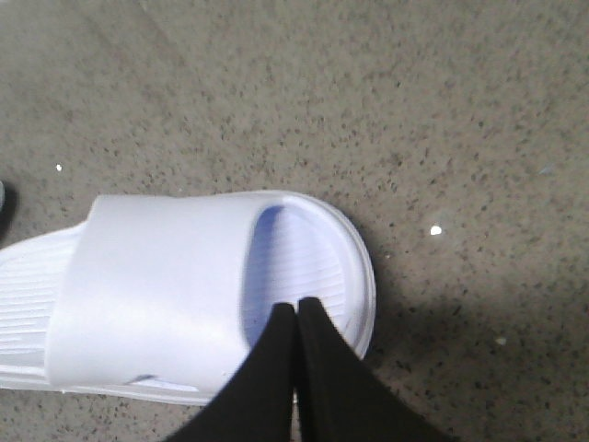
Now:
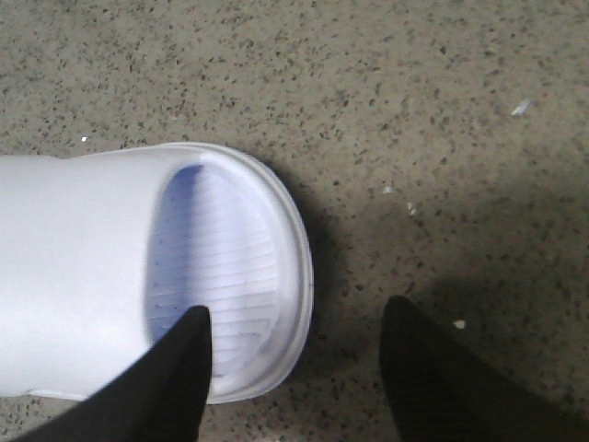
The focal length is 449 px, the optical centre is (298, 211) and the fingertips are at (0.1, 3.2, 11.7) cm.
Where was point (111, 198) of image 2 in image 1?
[216, 227]
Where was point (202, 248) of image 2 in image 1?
[281, 272]
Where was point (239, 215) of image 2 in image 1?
[313, 246]
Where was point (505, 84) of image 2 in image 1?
[533, 150]
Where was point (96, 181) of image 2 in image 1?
[203, 215]
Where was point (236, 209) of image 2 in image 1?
[310, 241]
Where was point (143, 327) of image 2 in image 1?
[239, 327]
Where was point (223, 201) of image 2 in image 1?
[299, 234]
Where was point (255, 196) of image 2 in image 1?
[328, 229]
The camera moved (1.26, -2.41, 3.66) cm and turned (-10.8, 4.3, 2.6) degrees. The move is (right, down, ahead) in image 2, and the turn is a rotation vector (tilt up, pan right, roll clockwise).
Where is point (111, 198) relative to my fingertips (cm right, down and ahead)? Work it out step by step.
Same point in image 1: (216, 227)
Lens distortion: small
Without the rotation = (216, 227) rotated by (10.8, -4.3, -2.6) degrees = (178, 146)
Parallax in x = 178 - 111 = 67 px
Pixels from centre = 178 - 298 = -120 px
Depth = (focal length * move right - pixels from centre * move ahead) / parallax = (449 * 1.26 - (-120) * 3.66) / 67 = (565.74 - (-439.2)) / 67 = 1004.94 / 67 = 15.0 cm
Right of the camera = (x - centre x) * depth / focal length = (111 - 298) * 15.0 / 449 = -6.2 cm
Down from the camera = (y - centre y) * depth / focal length = (198 - 211) * 15.0 / 449 = -0.4 cm
From the fingertips = (right, down, depth) - fingertips = (-6.2, -0.4, 15.0) - (0.1, 3.2, 11.7) = (-6.3, -3.6, 3.3) cm
Between the fingers? no
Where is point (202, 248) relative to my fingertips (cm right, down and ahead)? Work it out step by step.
Same point in image 1: (281, 272)
Lens distortion: small
Without the rotation = (281, 272) rotated by (10.8, -4.3, -2.6) degrees = (248, 189)
Parallax in y = 189 - 248 = -59 px
Pixels from centre = 189 - 211 = -22 px
Depth = (focal length * move down - pixels from centre * move ahead) / parallax = (449 * (-2.41) - (-22) * 3.66) / (-59) = (-1082.09 - (-80.52)) / (-59) = -1001.57 / (-59) = 17.0 cm
Right of the camera = (x - centre x) * depth / focal length = (202 - 298) * 17.0 / 449 = -3.6 cm
Down from the camera = (y - centre y) * depth / focal length = (248 - 211) * 17.0 / 449 = 1.4 cm
From the fingertips = (right, down, depth) - fingertips = (-3.6, 1.4, 17.0) - (0.1, 3.2, 11.7) = (-3.7, -1.8, 5.3) cm
Between the fingers? no
